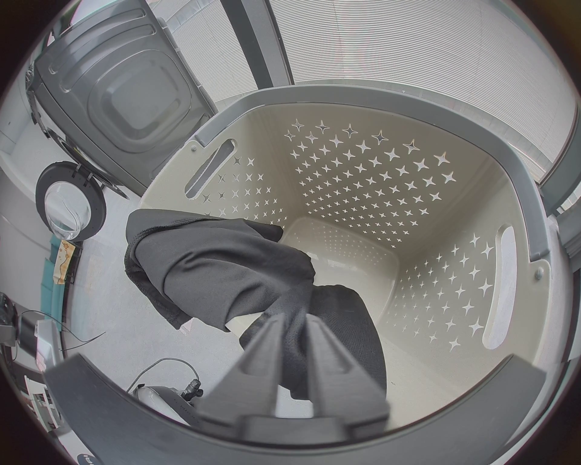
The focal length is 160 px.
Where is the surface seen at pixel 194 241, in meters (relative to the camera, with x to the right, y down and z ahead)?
(-0.088, 0.008, 0.130)

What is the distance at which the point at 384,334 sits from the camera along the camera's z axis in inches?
9.76

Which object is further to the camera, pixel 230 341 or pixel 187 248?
pixel 230 341

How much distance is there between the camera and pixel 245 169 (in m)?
0.26

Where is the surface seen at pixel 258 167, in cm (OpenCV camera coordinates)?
(-6.2, -12.2, 28.2)

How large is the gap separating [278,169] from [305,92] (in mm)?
164

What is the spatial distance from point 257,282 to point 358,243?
0.35m

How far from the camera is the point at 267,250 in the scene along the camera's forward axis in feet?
0.67

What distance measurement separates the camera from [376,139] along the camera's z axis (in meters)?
0.17

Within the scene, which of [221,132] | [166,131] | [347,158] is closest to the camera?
[221,132]

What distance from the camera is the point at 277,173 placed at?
31.7cm

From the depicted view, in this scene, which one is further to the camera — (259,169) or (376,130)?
(259,169)

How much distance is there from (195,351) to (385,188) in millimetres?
683

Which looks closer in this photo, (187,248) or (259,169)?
(187,248)

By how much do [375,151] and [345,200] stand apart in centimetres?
14.2

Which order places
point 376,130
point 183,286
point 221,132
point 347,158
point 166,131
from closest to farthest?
1. point 183,286
2. point 376,130
3. point 221,132
4. point 347,158
5. point 166,131

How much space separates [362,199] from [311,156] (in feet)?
0.42

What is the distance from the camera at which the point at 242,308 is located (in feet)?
0.36

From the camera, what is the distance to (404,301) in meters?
0.25

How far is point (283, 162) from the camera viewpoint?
0.989ft

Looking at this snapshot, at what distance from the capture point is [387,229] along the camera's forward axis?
0.32 meters

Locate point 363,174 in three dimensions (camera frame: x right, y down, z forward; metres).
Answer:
(0.120, -0.094, 0.236)
